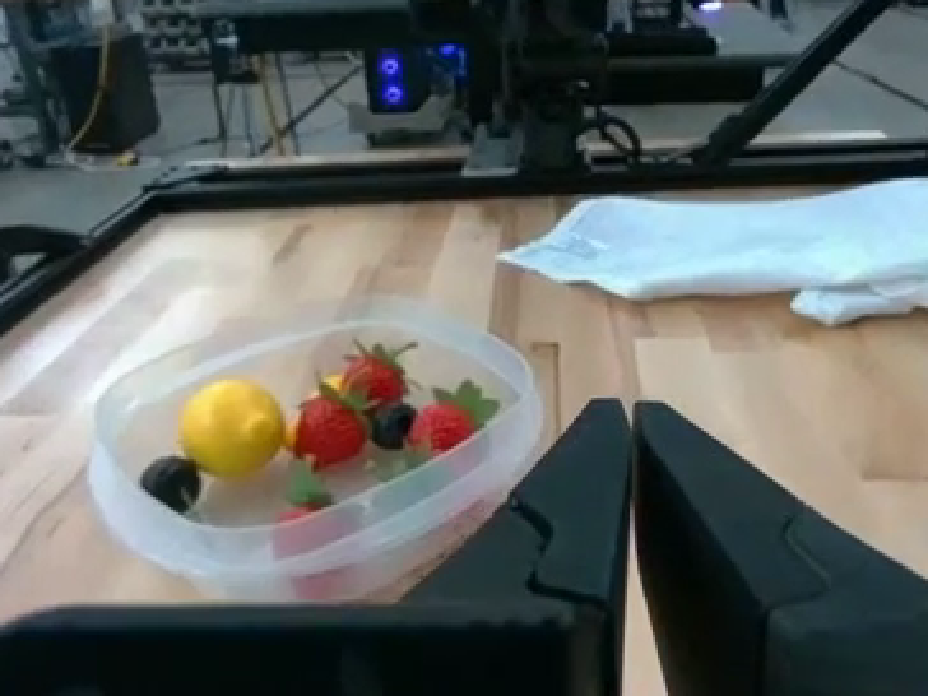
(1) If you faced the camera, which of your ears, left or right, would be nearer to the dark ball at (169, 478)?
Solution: right
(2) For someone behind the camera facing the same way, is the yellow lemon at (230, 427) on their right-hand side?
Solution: no
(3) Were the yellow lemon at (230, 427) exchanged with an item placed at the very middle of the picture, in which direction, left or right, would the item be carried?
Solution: left
